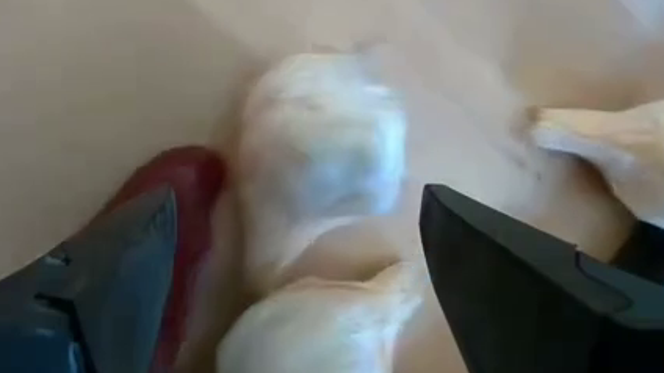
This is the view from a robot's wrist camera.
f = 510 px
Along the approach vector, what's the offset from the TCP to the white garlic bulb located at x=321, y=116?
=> Approximately 13 millimetres.
